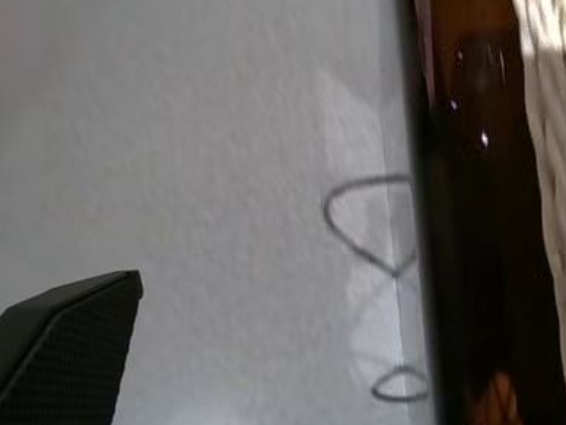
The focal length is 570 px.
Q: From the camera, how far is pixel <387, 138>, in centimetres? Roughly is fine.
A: 54 centimetres
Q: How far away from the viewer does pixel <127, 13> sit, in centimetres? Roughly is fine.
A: 64 centimetres
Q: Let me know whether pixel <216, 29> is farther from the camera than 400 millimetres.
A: Yes
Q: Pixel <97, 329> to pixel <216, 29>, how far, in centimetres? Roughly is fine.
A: 54 centimetres
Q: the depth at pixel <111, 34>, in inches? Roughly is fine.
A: 25 inches
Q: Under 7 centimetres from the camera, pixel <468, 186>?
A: No
